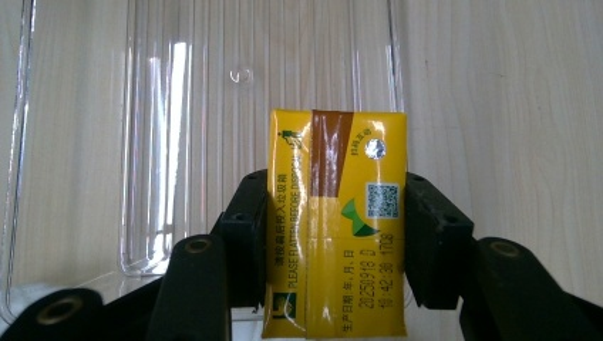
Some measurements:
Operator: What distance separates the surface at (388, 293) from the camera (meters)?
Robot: 0.070 meters
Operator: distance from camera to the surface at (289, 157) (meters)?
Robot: 0.072 meters
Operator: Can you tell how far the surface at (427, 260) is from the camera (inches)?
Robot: 2.6 inches
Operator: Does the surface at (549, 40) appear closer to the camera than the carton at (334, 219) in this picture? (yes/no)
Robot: No
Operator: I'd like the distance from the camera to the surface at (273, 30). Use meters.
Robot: 0.212 meters
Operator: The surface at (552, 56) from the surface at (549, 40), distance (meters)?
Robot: 0.012 meters
